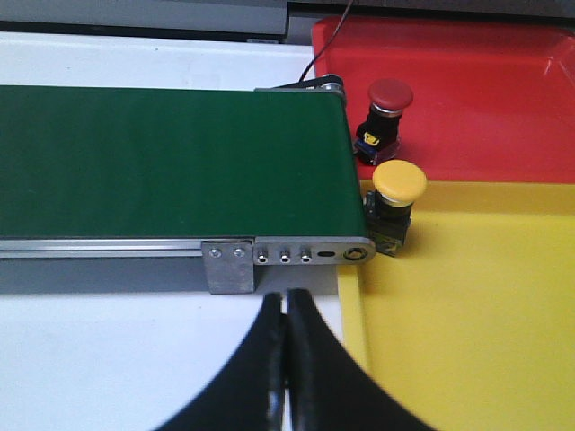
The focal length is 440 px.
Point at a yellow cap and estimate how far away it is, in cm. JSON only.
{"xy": [400, 180], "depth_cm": 31.1}
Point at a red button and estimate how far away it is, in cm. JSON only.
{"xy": [392, 94], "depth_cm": 37.0}
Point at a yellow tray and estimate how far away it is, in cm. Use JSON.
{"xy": [460, 323], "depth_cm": 32.8}
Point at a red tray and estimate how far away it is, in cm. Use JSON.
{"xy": [490, 117], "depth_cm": 48.3}
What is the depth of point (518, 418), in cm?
28.9
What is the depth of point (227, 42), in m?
0.55
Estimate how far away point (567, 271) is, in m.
0.36
